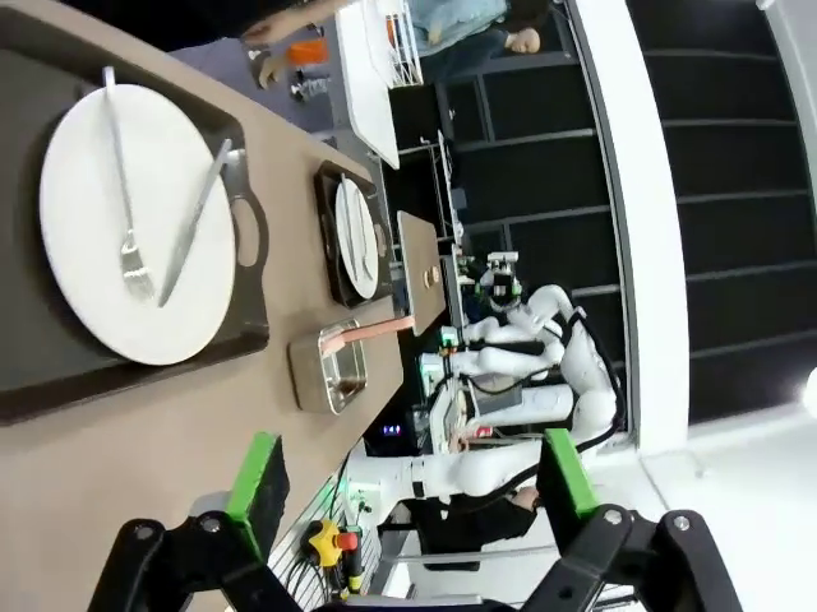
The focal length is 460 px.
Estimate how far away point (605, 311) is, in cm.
432.5
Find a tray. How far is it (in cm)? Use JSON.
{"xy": [55, 366], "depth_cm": 26.4}
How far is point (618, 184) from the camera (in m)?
3.823
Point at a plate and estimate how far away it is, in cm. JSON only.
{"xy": [364, 241], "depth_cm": 100.6}
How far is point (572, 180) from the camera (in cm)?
414.0
